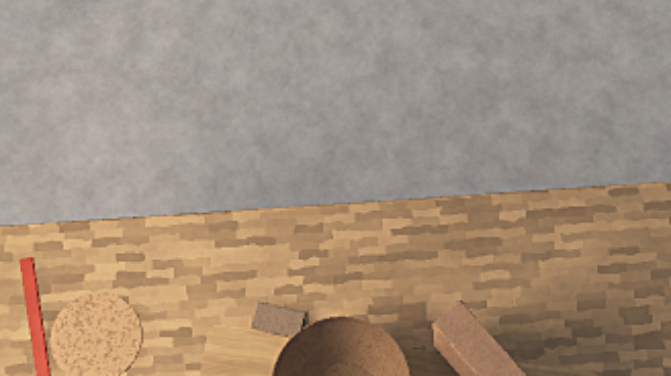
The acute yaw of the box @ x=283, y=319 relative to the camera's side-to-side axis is 15°.
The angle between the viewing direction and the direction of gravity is 18°.
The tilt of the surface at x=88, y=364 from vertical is 90°.
